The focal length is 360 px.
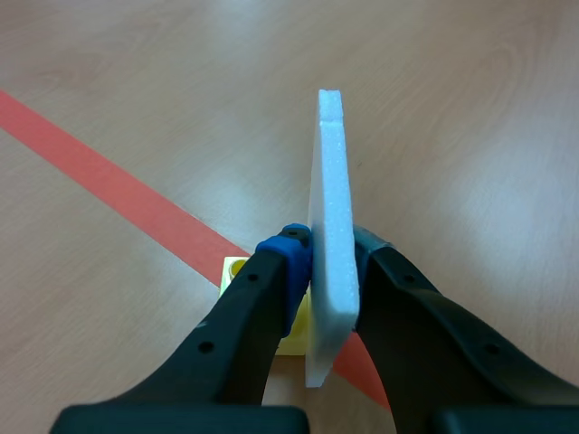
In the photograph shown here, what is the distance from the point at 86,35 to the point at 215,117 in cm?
13.1

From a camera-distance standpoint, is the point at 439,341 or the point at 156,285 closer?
the point at 439,341

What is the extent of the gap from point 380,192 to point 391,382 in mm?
97

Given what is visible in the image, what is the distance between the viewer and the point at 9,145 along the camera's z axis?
188 millimetres

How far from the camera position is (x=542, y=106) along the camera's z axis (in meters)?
0.201

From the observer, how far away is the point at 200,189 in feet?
0.561

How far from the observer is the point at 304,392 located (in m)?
0.123

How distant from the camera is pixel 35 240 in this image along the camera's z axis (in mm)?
156

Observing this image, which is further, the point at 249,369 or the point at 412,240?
the point at 412,240

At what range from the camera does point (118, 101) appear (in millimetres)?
206

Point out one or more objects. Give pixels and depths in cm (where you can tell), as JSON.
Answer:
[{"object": "thin white foam card", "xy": [330, 163], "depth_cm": 9.5}, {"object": "small yellow block", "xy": [237, 269]}]

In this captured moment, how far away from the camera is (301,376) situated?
12.6cm

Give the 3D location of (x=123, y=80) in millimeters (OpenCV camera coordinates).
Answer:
(-104, -89, 217)

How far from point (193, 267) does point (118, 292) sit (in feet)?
0.101

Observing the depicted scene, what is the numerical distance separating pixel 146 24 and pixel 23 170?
0.456ft

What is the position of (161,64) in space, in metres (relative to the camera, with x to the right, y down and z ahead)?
(-0.084, -0.102, 0.225)

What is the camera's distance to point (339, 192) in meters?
0.090

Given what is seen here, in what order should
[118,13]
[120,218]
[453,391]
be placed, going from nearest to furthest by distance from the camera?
[453,391] < [120,218] < [118,13]
